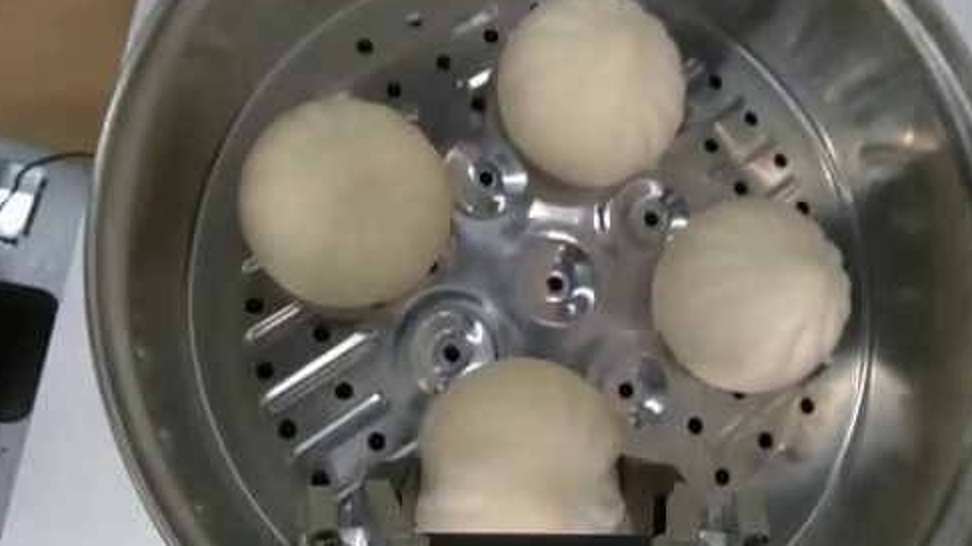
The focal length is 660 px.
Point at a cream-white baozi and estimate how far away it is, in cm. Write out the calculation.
Pixel: (591, 87)
Endpoints: (499, 90), (685, 90)
Size in the image = 685 - 499 = 186 px
Physical size ~ 7.0 cm
Distance from the camera = focal length * physical size / size in the image = 660 * 7.0 / 186 = 24.8 cm
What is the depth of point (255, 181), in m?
0.211
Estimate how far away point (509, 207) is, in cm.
26.3
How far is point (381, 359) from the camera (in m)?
0.249
